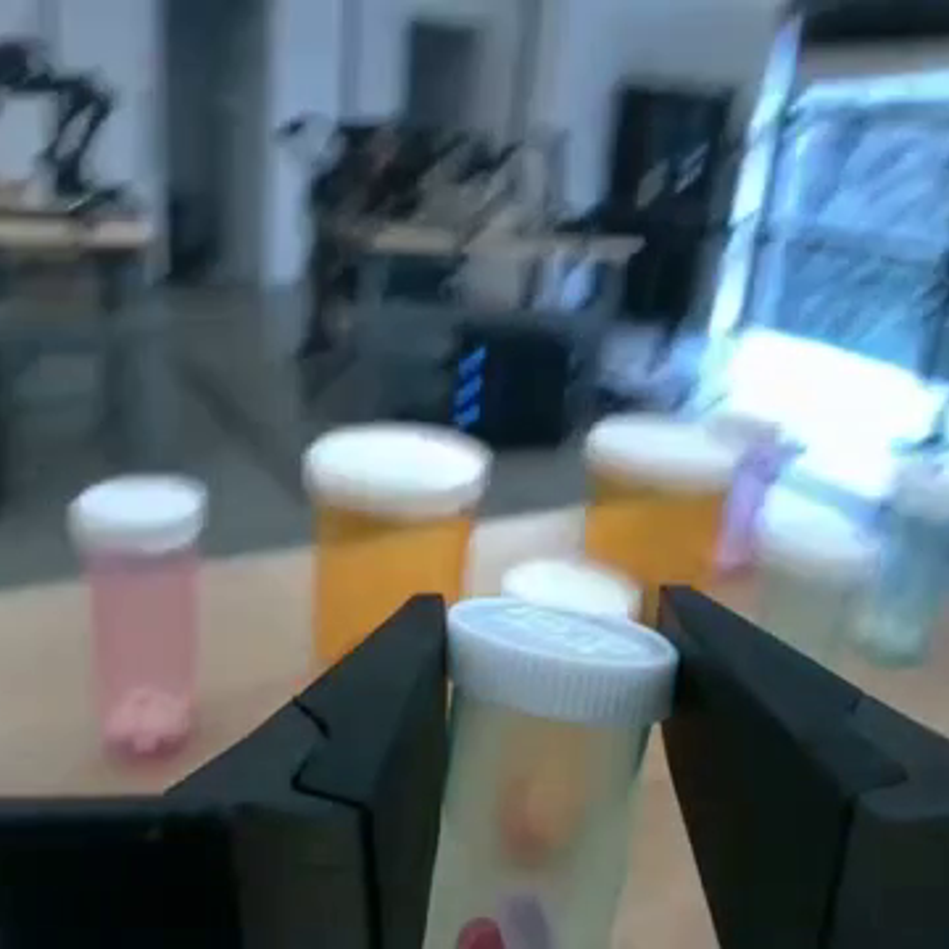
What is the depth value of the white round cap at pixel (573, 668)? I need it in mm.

89 mm

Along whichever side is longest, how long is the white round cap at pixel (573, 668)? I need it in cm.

2.5 cm

